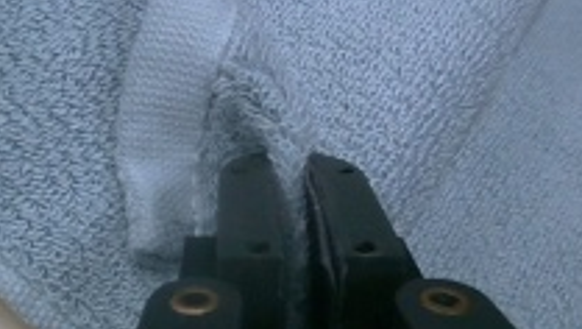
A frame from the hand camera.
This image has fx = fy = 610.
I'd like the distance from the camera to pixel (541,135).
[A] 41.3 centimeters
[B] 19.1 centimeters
[B] 19.1 centimeters
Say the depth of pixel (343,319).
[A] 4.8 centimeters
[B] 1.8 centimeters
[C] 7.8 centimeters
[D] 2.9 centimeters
[C] 7.8 centimeters
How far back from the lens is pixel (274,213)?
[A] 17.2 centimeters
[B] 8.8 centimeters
[B] 8.8 centimeters
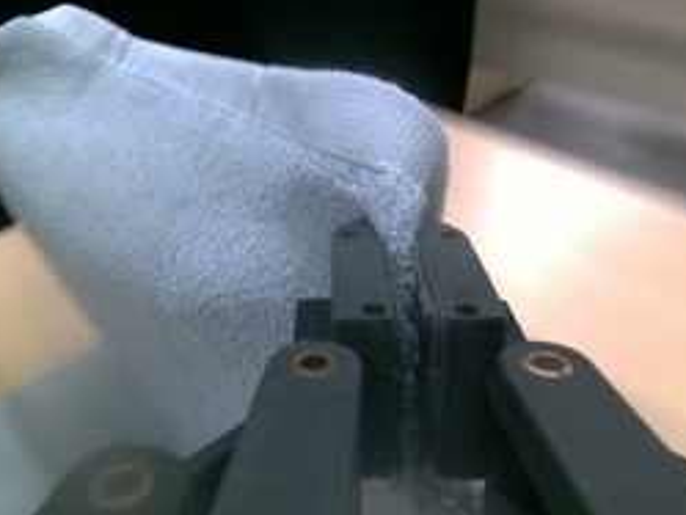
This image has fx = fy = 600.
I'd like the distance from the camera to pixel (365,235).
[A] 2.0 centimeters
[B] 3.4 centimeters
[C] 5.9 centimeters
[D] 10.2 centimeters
[D] 10.2 centimeters
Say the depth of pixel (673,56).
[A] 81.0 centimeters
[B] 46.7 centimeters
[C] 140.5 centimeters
[C] 140.5 centimeters
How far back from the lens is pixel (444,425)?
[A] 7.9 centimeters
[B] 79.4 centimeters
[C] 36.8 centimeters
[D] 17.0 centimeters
[A] 7.9 centimeters
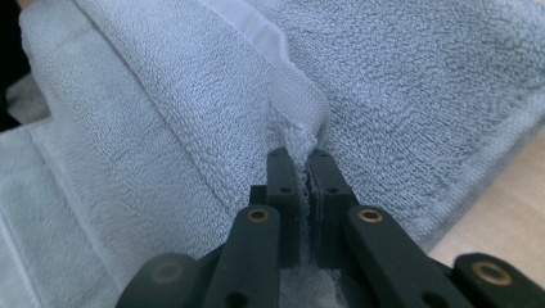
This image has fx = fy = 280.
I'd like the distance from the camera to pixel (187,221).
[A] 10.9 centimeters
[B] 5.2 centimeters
[A] 10.9 centimeters
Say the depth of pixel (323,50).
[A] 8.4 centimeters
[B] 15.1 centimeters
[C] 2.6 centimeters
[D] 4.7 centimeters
[B] 15.1 centimeters
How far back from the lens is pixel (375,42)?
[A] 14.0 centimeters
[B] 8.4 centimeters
[A] 14.0 centimeters
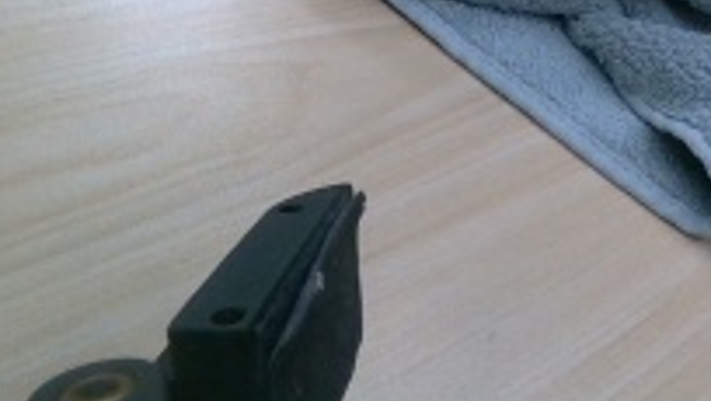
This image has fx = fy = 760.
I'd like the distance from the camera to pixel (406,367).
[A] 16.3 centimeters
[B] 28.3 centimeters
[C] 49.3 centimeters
[A] 16.3 centimeters
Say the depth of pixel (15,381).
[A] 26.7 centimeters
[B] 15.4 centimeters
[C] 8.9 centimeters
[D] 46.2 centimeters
[B] 15.4 centimeters
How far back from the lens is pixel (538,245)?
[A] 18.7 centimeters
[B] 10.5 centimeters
[A] 18.7 centimeters
